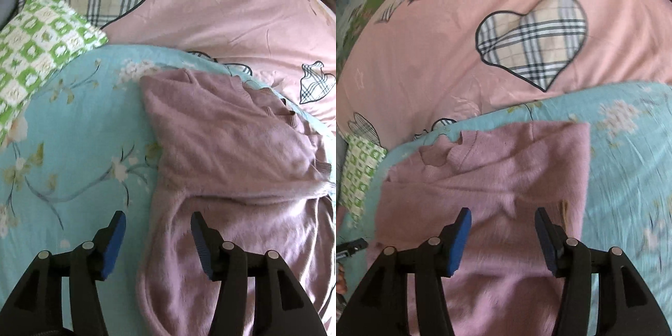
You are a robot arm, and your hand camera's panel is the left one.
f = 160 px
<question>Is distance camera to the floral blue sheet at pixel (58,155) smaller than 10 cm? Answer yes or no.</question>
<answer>no</answer>
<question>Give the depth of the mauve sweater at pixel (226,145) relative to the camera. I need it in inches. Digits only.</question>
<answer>7.9</answer>
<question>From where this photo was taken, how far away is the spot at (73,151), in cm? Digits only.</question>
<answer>19.0</answer>
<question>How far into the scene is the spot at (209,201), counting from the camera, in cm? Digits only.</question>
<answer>18.1</answer>
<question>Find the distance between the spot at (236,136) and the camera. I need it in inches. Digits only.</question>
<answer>8.2</answer>
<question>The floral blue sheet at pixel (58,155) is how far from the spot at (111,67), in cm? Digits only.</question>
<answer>17.7</answer>
